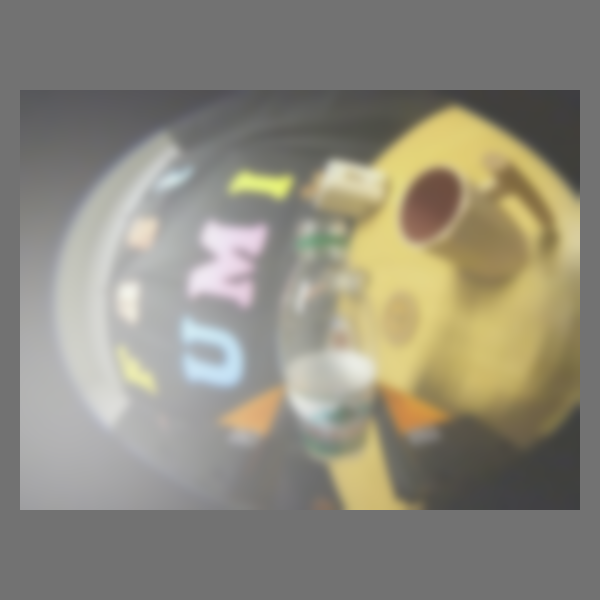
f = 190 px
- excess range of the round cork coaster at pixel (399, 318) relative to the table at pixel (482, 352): 6 inches.
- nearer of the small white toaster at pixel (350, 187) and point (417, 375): Point (417, 375).
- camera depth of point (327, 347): 4 inches.
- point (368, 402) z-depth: 4 inches.
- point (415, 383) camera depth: 8 inches.
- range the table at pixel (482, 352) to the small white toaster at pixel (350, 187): 18 inches.
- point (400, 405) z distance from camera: 3 inches.
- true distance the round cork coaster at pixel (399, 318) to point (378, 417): 9 inches.
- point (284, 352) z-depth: 4 inches.
